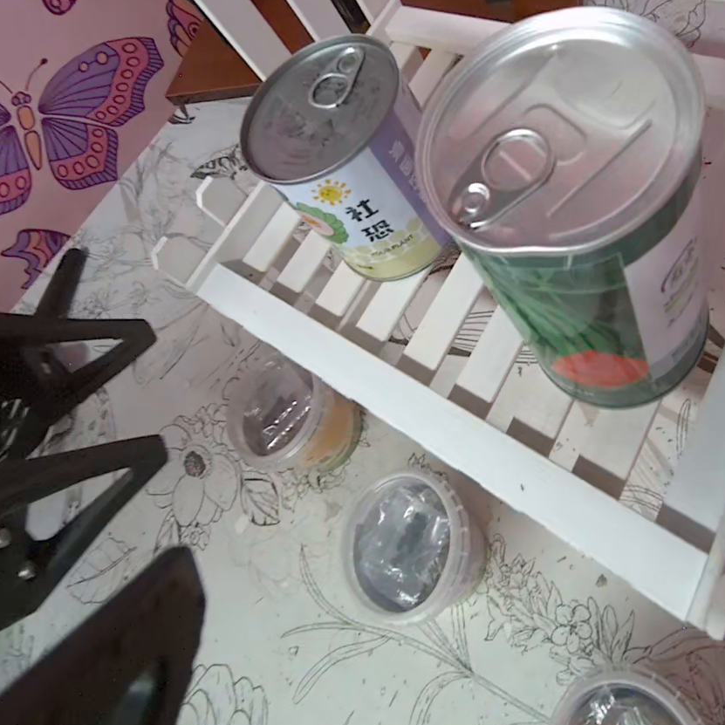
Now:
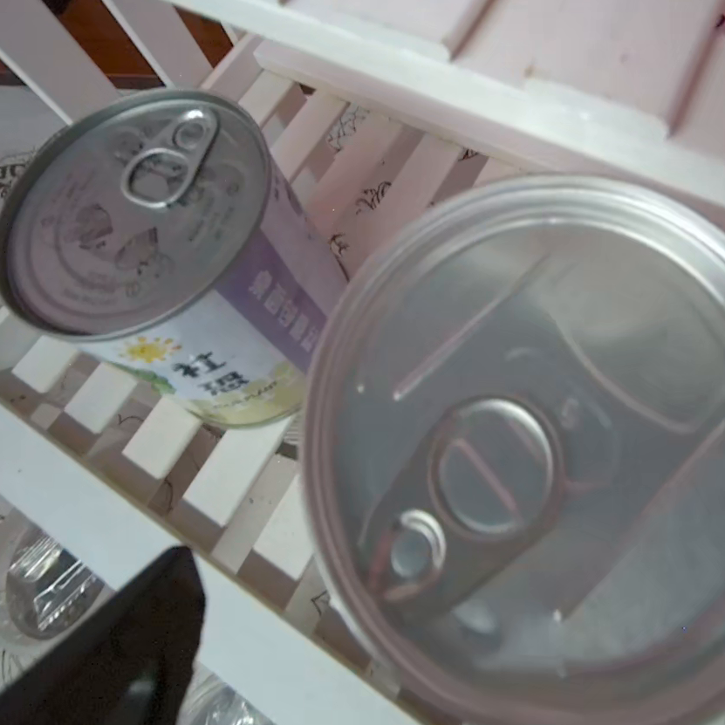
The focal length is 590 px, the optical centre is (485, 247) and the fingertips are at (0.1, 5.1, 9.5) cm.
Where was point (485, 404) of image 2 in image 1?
[513, 132]
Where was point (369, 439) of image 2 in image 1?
[450, 158]
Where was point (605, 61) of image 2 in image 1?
out of view
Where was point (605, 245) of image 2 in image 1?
[575, 48]
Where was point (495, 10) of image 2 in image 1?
out of view
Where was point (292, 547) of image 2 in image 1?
[430, 349]
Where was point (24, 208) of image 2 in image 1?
[254, 119]
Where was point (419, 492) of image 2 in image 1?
[477, 176]
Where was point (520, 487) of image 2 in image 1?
[531, 167]
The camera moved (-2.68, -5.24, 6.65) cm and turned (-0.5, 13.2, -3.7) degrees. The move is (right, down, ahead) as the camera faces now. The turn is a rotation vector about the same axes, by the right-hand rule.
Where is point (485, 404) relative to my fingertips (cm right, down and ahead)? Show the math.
Match in image 1: (513, 132)
Lens distortion: small, but non-square pixels can throw off triangulation
Depth by eye ≈ 8.8 cm
Right of the camera = (x − centre x) × depth / focal length = (485 − 485) × 8.8 / 590 = 0.0 cm
Down from the camera = (y − centre y) × depth / focal length = (404 − 247) × 8.8 / 590 = 2.3 cm
Offset = (right, down, depth) − fingertips = (0.0, 2.3, 8.8) − (0.1, 5.1, 9.5) = (-0.1, -2.8, -0.7) cm
Is that point where the fingertips would close? no
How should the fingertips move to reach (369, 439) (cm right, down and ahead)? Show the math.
Match in image 1: (450, 158)
Lens distortion: small, but non-square pixels can throw off triangulation
Depth by eye ≈ 8.7 cm
Right of the camera ≈ -1.7 cm
Down from the camera ≈ 2.6 cm
Offset = (right, down, depth) − fingertips = (-1.7, 2.6, 8.7) − (0.1, 5.1, 9.5) = (-1.8, -2.5, -0.8) cm
Is that point where the fingertips would close? no
